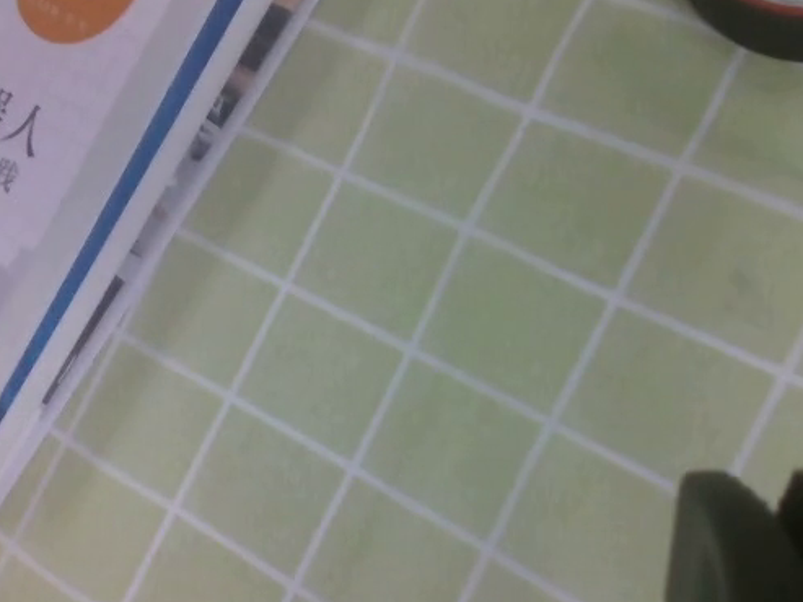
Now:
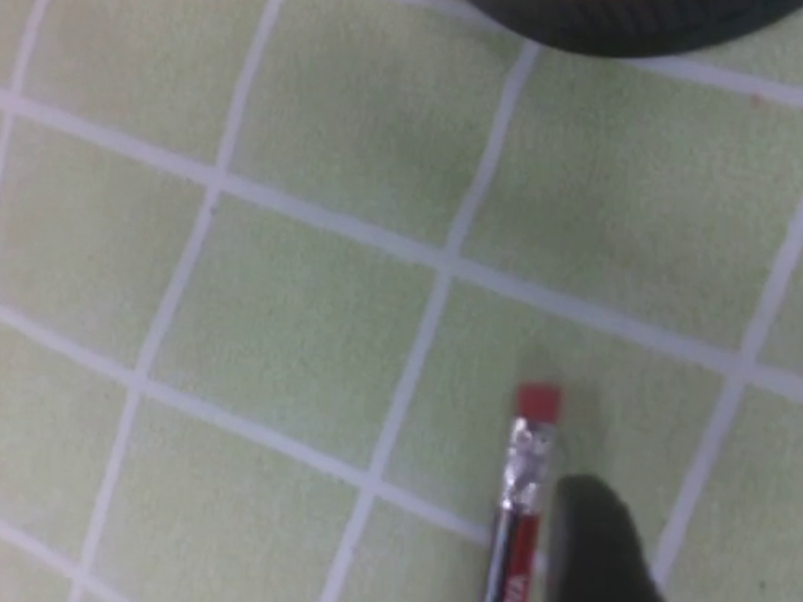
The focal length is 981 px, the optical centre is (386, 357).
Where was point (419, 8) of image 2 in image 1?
[674, 23]
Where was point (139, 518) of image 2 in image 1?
[450, 310]
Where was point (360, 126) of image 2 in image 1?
[629, 85]
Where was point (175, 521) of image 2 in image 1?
[475, 312]
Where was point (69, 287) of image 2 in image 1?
[418, 169]
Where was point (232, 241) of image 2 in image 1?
[535, 147]
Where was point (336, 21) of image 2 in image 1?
[620, 25]
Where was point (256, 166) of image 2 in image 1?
[557, 104]
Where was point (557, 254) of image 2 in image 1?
[745, 165]
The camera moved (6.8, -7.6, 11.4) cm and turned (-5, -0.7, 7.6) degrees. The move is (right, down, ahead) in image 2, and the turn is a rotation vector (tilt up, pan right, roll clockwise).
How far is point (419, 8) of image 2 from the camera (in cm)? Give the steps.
Match in image 1: (674, 23)
Lens distortion: small
Without the rotation = (674, 23) rotated by (5, 0.7, -7.6) degrees = (643, -115)
Disparity in x = 643 - 419 = 224 px
Pixels from centre = 643 - 386 = 257 px
Depth = (focal length * move right - pixels from centre * move ahead) / disparity = (981 * 6.8 - 257 * 11.4) / 224 = (6670.8 - 2929.8) / 224 = 3741 / 224 = 16.7 cm
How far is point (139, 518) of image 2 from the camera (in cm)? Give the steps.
Match in image 1: (450, 310)
Lens distortion: small
Without the rotation = (450, 310) rotated by (5, 0.7, -7.6) degrees = (450, 215)
Disparity in x = 450 - 139 = 311 px
Pixels from centre = 450 - 386 = 64 px
Depth = (focal length * move right - pixels from centre * move ahead) / disparity = (981 * 6.8 - 64 * 11.4) / 311 = (6670.8 - 729.6) / 311 = 5941.2 / 311 = 19.1 cm
